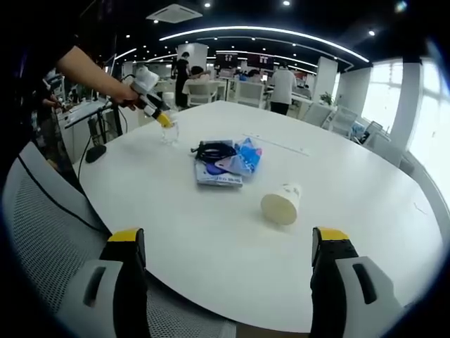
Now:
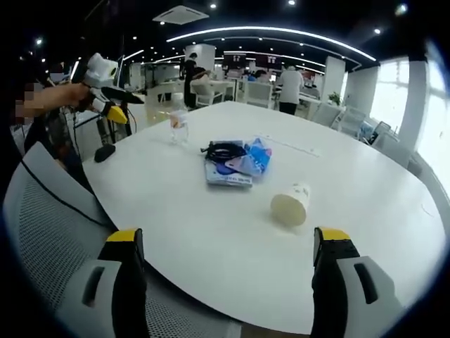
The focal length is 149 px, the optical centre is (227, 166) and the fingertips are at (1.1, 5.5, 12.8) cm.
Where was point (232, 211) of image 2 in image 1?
[222, 211]
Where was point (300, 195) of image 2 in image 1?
[291, 195]
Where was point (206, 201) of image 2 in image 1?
[196, 201]
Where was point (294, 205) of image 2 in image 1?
[284, 204]
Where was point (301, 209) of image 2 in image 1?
[292, 209]
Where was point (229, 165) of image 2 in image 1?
[219, 165]
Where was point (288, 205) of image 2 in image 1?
[278, 205]
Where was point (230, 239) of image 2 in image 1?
[220, 239]
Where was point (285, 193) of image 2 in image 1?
[275, 193]
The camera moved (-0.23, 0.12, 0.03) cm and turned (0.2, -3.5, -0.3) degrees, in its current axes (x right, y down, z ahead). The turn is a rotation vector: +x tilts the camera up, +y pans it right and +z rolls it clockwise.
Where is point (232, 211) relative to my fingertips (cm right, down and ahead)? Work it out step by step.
In image 1: (222, 211)
Lens distortion: small
Corrected for the turn = (222, 211) rotated by (-0.2, 3.5, 0.3) degrees = (231, 212)
Shift in x = 231 - 232 = -1 px, too small to triangulate
Depth by eye ~ 28.8 cm
Right of the camera ~ 1.0 cm
Down from the camera ~ 9.0 cm
From the fingertips = (right, down, depth) - fingertips = (1.0, 9.0, 28.8) - (1.1, 5.5, 12.8) = (-0.1, 3.5, 16.0) cm
Would closing now pinch that exact spot? no
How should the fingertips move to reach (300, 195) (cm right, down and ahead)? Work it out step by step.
In image 1: (291, 195)
Lens distortion: small
Corrected for the turn = (291, 195) rotated by (-0.2, 3.5, 0.3) degrees = (302, 197)
Shift in x = 302 - 300 = 2 px, too small to triangulate
Depth by eye ~ 24.6 cm
Right of the camera ~ 13.5 cm
Down from the camera ~ 5.4 cm
From the fingertips = (right, down, depth) - fingertips = (13.5, 5.4, 24.6) - (1.1, 5.5, 12.8) = (12.4, -0.1, 11.8) cm
Would closing now pinch that exact spot? no
